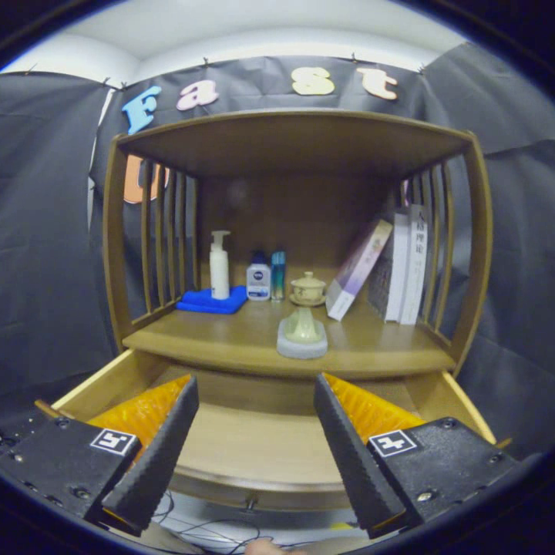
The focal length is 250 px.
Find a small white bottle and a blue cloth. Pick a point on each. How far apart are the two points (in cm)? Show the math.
Small white bottle: at (218, 255), depth ≈ 57.4 cm
Blue cloth: at (198, 301), depth ≈ 54.1 cm
Difference across the image ≈ 12.8 cm
Depth difference = 57.4 - 54.1 = 3.3 cm
Straight-line distance = √(difference across the image² + depth difference²) = √(12.8² + 3.3²) = 13.2 cm
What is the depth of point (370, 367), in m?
0.29
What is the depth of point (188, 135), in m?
0.30
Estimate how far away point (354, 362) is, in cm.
30.9
